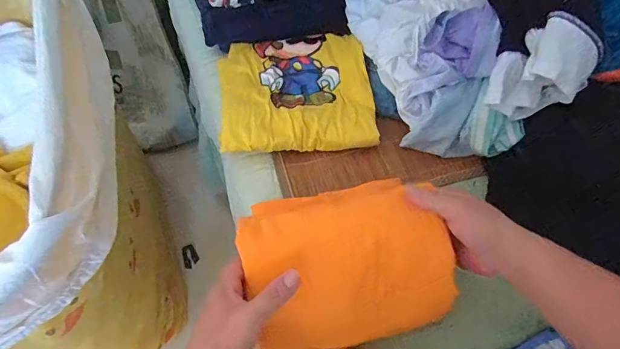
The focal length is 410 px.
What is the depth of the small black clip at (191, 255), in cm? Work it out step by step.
Edge pixels: (190, 243), (190, 269)
Physical span: about 5.7 cm
Apparent span = 269 - 243 = 26 px
Distance from the camera = focal length * physical span / apparent span = 410 * 5.7 / 26 = 89.9 cm
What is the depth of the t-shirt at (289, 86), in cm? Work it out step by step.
Edge pixels: (221, 93), (373, 93)
Physical span: about 21.2 cm
Apparent span = 373 - 221 = 152 px
Distance from the camera = focal length * physical span / apparent span = 410 * 21.2 / 152 = 57.2 cm
